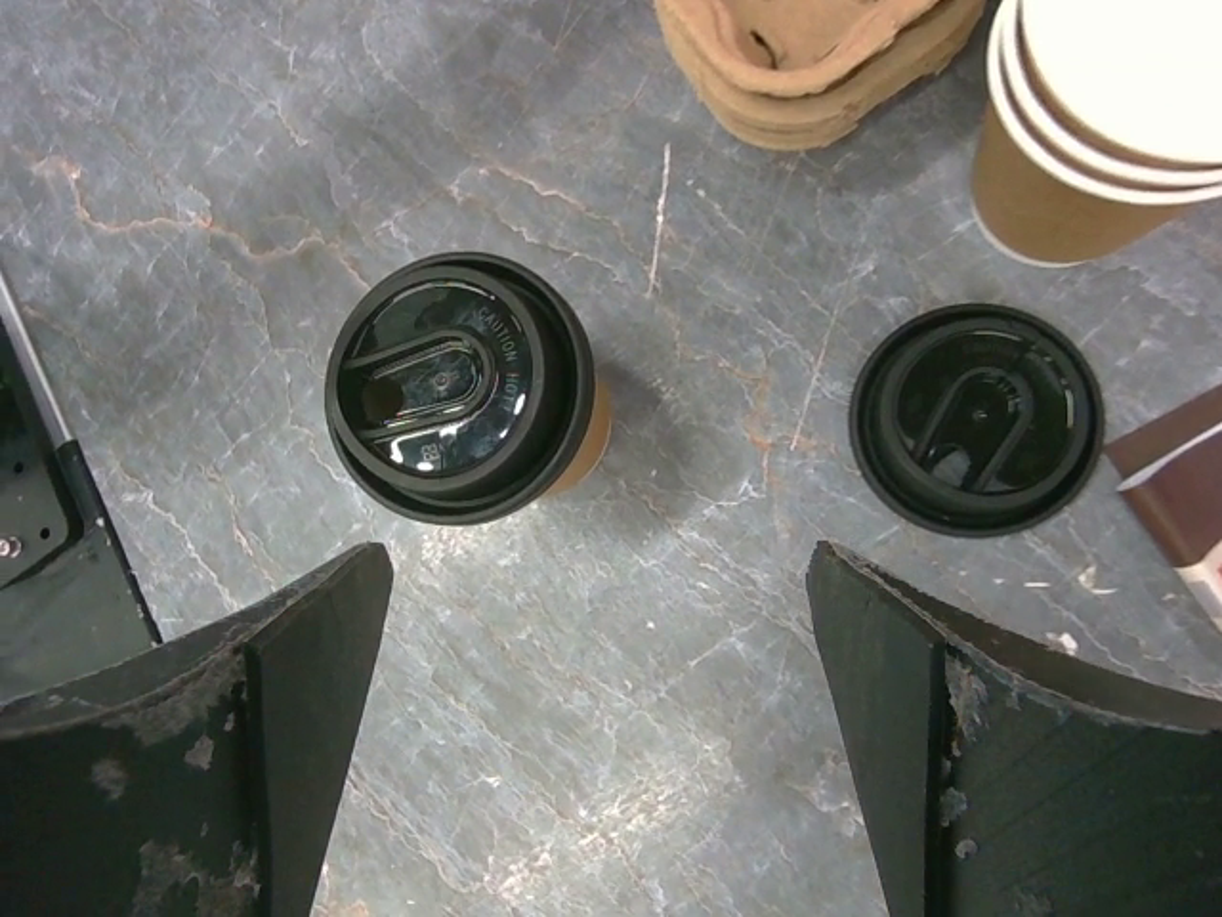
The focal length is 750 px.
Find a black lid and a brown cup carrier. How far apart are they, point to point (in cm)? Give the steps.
Black lid: at (978, 402), depth ≈ 27.1 cm
Brown cup carrier: at (766, 86), depth ≈ 24.0 cm
Difference in the image plane ≈ 13.0 cm
Depth difference = 27.1 - 24.0 = 3.1 cm
Total distance = sqrt(difference in the image plane^2 + depth difference^2) = sqrt(13.0^2 + 3.1^2) = 13.4 cm
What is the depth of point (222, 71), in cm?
39.0
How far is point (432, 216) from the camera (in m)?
0.352
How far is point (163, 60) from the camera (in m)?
0.401
